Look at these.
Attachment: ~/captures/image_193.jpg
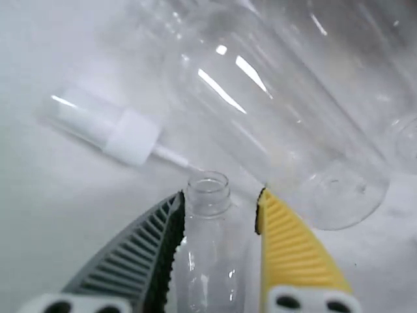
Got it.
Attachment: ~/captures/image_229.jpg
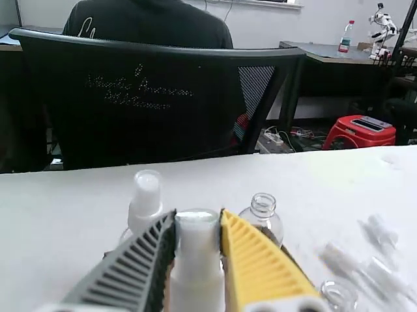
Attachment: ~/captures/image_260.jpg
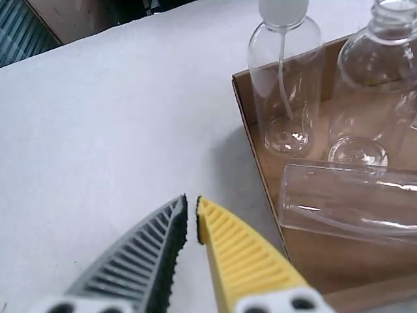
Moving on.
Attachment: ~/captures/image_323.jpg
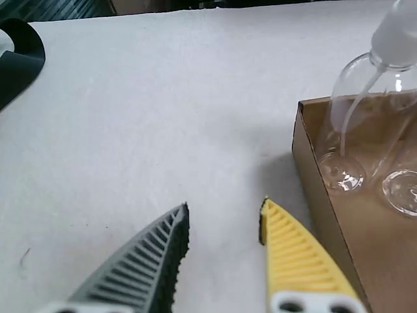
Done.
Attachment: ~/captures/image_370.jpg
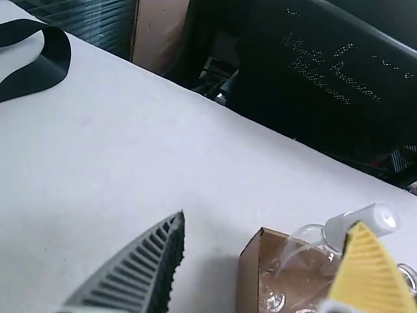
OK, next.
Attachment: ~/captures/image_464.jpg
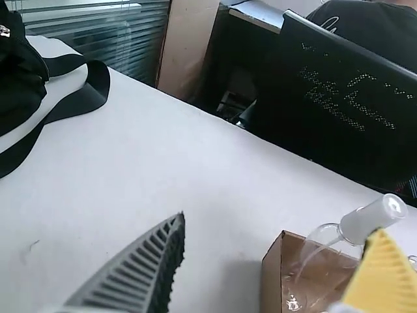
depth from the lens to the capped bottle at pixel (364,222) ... 8.1 inches
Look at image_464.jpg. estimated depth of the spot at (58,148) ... 14.6 inches
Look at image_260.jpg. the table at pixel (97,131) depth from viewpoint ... 12.8 inches
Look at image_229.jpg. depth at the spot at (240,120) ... 27.3 inches
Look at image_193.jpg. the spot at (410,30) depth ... 5.2 inches
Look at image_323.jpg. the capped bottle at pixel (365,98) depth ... 6.2 inches
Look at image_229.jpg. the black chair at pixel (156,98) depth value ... 22.3 inches
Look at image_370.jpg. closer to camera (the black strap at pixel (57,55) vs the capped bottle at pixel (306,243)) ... the capped bottle
